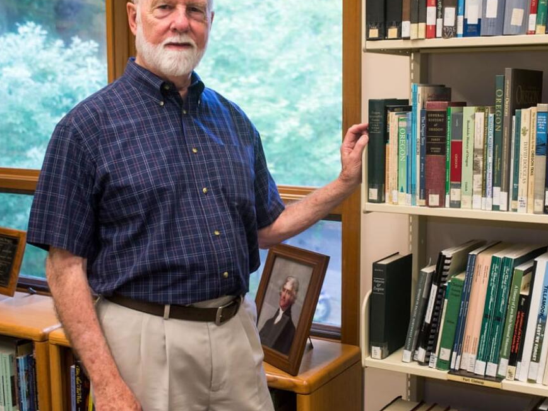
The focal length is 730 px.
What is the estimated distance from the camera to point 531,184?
156cm

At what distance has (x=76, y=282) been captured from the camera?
1.64 meters

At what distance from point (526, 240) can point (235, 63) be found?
1175 millimetres

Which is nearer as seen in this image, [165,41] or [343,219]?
[165,41]

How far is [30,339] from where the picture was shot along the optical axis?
2.54 meters

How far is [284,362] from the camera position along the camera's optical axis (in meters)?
2.05

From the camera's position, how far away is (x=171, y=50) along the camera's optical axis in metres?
1.69

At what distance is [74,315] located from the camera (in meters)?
1.63

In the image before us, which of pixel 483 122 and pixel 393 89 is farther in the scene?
pixel 393 89

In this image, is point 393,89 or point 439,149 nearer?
point 439,149

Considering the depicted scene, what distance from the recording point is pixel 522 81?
161 cm

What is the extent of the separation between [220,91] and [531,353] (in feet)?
4.70

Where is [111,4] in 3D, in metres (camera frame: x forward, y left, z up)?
(2.61, 0.58, 0.72)

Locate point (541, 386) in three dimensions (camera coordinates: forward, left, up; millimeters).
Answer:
(1595, -588, -398)

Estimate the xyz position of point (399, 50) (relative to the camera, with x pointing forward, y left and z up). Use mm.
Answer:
(1842, -321, 398)

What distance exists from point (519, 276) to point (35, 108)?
2.13 m

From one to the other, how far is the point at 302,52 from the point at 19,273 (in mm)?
1508

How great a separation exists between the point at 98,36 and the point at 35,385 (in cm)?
130

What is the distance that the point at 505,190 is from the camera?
62.8 inches

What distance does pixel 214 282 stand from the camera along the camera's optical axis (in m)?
1.69

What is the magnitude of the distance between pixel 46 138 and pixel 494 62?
73.0 inches
